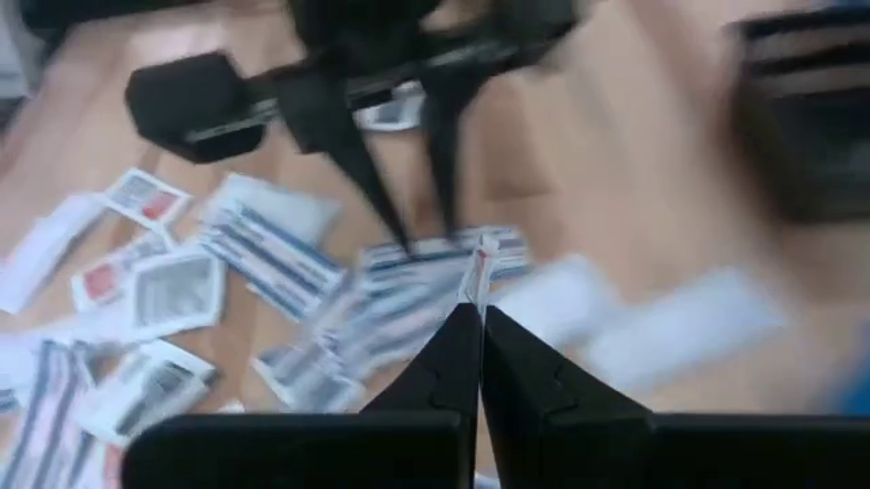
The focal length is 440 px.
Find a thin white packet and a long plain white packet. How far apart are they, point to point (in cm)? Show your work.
Thin white packet: at (717, 314), depth ≈ 20.2 cm
Long plain white packet: at (560, 300), depth ≈ 21.5 cm
Difference across the image ≈ 6.9 cm
Depth difference = 21.5 − 20.2 = 1.3 cm
Straight-line distance = √(difference across the image² + depth difference²) = √(6.9² + 1.3²) = 7.0 cm
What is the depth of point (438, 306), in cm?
22.1
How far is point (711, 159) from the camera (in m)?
0.250
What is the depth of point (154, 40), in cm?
39.4
